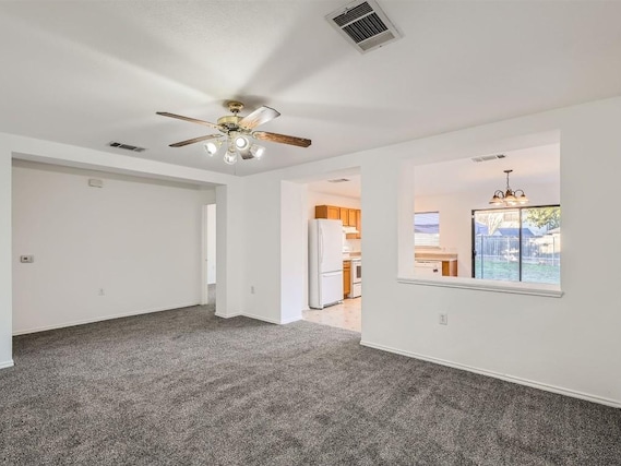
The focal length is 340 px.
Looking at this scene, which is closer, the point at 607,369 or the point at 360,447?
the point at 360,447

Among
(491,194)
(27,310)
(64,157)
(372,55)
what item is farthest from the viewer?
(491,194)

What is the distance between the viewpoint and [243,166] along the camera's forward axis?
17.0 ft

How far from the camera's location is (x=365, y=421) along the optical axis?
8.11 ft

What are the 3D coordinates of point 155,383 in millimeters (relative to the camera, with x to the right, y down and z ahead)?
(-1426, 1383, 3090)

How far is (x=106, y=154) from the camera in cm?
424

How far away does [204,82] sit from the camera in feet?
7.79

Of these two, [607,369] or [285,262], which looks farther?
[285,262]

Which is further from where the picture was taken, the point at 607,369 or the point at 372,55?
the point at 607,369

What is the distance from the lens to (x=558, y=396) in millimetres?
2914

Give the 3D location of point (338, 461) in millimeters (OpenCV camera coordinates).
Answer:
(167, 1364, 2043)

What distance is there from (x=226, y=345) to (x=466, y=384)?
8.86ft

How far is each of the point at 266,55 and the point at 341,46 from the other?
44cm

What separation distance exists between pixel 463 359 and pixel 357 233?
4.97m

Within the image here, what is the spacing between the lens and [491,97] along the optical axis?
2.71 m

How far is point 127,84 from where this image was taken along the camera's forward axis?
2.41m

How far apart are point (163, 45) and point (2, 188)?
288cm

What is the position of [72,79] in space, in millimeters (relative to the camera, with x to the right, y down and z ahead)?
(-1658, -1071, 2325)

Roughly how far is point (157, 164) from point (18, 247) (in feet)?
7.38

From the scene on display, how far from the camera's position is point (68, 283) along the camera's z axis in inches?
201

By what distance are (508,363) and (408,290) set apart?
1.15 m

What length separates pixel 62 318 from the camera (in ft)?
16.6

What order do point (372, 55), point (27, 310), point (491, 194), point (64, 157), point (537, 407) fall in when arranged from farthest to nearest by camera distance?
point (491, 194), point (27, 310), point (64, 157), point (537, 407), point (372, 55)
